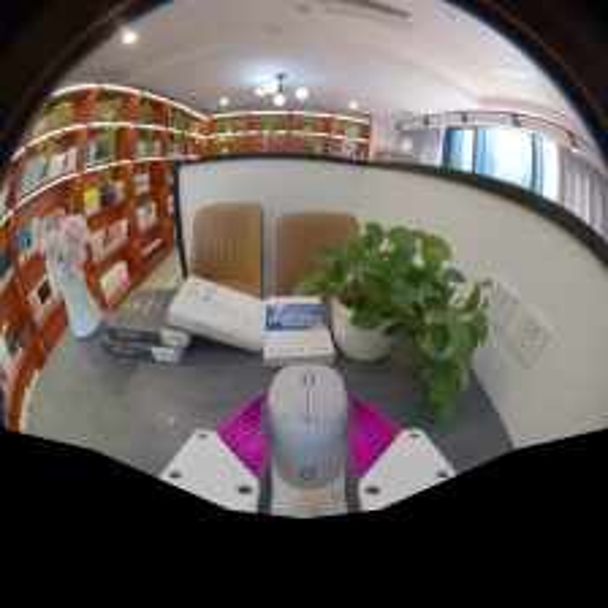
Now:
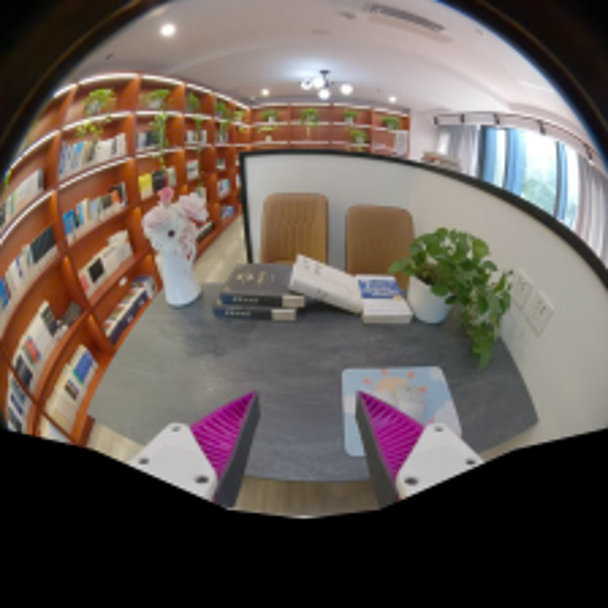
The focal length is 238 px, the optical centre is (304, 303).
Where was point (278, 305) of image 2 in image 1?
[158, 342]
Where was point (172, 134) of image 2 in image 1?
[121, 146]
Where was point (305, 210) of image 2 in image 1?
[237, 222]
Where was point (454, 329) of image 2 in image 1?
[402, 370]
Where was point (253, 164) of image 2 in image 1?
[187, 174]
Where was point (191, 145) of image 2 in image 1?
[141, 157]
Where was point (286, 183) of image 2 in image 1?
[219, 193]
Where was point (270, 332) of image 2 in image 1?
[149, 376]
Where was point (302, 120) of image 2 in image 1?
[260, 130]
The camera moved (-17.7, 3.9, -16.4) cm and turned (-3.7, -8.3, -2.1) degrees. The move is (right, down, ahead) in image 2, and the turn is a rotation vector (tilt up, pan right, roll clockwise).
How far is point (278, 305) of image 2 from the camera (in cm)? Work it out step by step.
Same point in image 1: (158, 342)
Lens distortion: too large to triangulate
Depth by eye ≈ 64.0 cm
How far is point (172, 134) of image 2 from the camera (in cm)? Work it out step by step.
Same point in image 1: (121, 146)
Lens distortion: too large to triangulate
Depth by eye ≈ 170.2 cm
